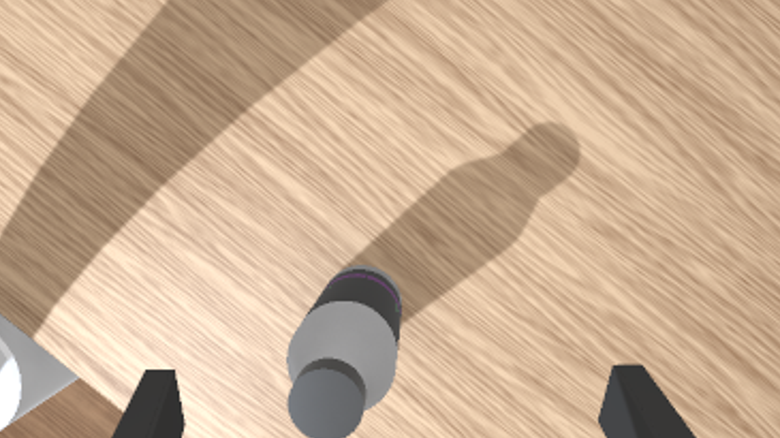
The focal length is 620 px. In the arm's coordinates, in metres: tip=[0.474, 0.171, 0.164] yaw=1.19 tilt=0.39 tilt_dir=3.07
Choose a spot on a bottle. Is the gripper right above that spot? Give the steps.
Bottle: pixel (345, 353)
Spot straight below the gripper: (407, 243)
Offset right in the picture ≈ -0.024 m
Offset up in the picture ≈ -0.026 m
Picture right, in the arm's axes = (cos(yaw), sin(yaw)) = (cos(1.19), sin(1.19)) = (0.372, 0.928)
Picture up, in the arm's axes = (-sin(yaw), cos(yaw)) = (-0.928, 0.372)
Move = offset right × picture right + offset up × picture up = -0.024 × (0.372, 0.928) + (-0.026) × (-0.928, 0.372) = (0.015, -0.032) m
New position = tip + move = (0.474, 0.171) + (0.015, -0.032) = (0.489, 0.139) m
Length of the move = √(0.015² + (-0.032)²) = 0.035 m
Lined up (within 0.02 m)? 0.035 ≥ 0.02, so no
